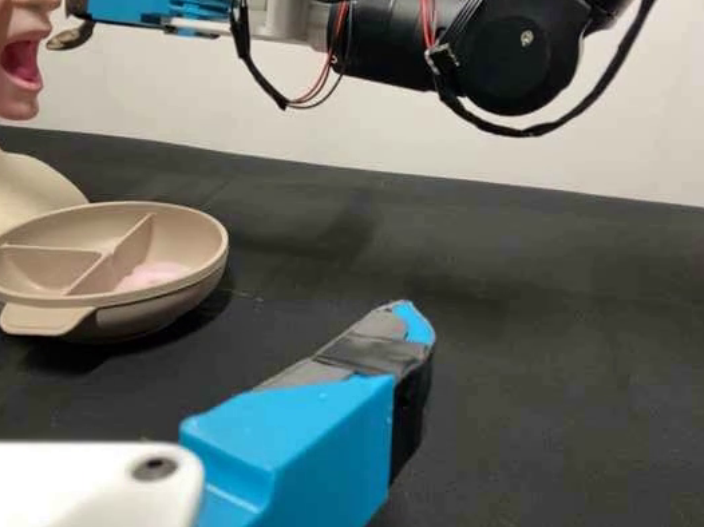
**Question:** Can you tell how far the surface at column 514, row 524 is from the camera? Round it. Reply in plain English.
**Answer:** About 12 inches from the camera.

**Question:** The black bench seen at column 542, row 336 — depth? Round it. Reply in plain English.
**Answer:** Close to 18 inches.

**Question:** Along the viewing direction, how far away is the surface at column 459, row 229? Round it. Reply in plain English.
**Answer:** The depth is 24 inches.

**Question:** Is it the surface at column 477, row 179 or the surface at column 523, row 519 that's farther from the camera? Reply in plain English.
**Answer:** the surface at column 477, row 179

